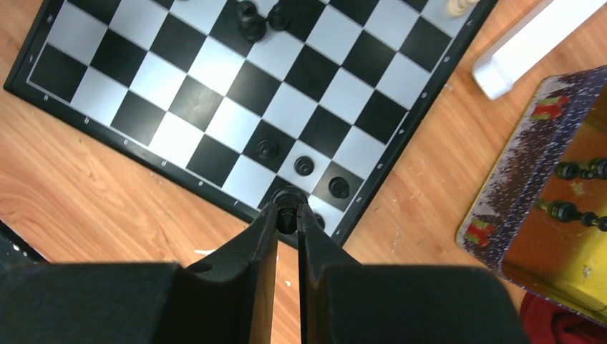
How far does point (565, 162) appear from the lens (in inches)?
10.50

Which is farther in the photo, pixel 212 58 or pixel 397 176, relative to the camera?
pixel 397 176

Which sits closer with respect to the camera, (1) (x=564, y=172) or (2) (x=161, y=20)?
(2) (x=161, y=20)

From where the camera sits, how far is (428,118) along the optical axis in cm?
25.9

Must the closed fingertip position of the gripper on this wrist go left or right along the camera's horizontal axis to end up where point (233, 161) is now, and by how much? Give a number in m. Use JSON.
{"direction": "left", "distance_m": 0.046}

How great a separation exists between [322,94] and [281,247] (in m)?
0.133

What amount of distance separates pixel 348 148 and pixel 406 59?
8.1cm

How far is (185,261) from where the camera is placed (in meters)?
0.265

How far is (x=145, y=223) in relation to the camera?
25.9cm

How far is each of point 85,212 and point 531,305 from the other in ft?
1.335

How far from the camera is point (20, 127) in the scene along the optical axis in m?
0.241

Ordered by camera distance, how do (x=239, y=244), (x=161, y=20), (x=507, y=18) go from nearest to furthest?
(x=239, y=244)
(x=161, y=20)
(x=507, y=18)

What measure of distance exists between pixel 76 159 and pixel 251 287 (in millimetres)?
247

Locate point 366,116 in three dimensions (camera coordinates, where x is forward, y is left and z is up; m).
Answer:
(0.239, -0.051, 0.042)

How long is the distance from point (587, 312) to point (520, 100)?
181mm

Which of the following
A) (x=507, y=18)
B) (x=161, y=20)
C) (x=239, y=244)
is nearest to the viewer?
(x=239, y=244)

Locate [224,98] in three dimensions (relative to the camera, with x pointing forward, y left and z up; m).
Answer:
(0.230, 0.057, 0.054)

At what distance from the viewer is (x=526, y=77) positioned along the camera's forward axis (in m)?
0.259

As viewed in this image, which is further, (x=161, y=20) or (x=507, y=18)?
(x=507, y=18)

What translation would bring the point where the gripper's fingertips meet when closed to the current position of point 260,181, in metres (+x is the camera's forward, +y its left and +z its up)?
(0.093, 0.025, 0.011)

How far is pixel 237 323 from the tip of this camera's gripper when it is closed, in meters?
0.090

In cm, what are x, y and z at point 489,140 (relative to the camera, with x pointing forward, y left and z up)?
(26.6, -16.4, 2.6)

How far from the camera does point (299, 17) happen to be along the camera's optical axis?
22.5cm

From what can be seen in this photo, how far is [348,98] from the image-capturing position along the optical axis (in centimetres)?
23.6

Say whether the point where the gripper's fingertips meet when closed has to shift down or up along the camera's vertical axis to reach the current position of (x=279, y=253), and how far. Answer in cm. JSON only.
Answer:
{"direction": "down", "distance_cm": 5.3}

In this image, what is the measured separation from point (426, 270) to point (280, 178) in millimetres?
211

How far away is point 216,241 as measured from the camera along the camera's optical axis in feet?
0.869
